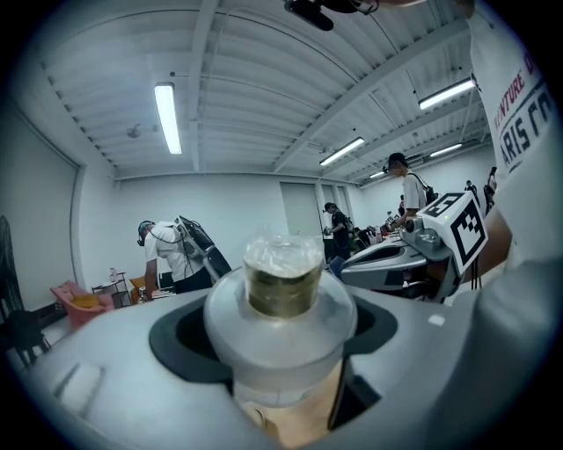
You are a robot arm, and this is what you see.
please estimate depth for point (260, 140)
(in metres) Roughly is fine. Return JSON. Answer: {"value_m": 2.4}
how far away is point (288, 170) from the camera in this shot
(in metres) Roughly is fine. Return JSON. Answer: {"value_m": 3.8}
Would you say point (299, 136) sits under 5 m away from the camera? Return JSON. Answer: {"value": true}
